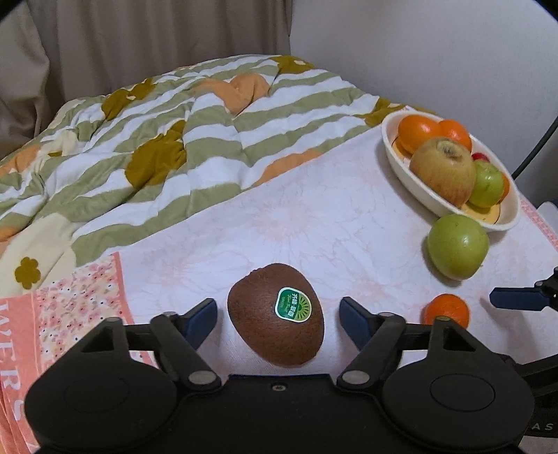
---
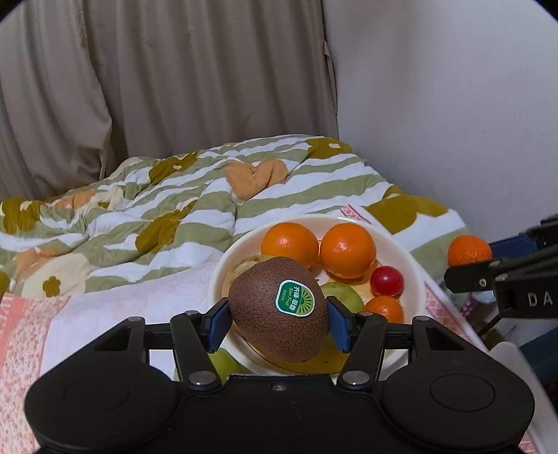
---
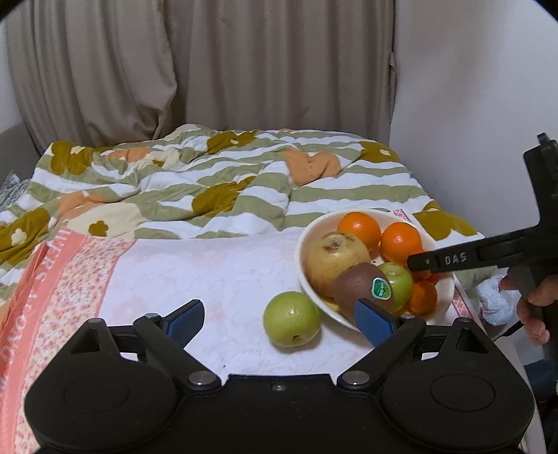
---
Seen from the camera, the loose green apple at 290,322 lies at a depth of 8.9 inches.
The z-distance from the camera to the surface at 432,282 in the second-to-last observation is 9.5 inches.
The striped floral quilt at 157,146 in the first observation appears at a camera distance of 20.3 inches.
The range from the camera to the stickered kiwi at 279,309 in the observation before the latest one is 4.9 inches.
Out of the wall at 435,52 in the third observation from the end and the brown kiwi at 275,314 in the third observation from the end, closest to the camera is the brown kiwi.
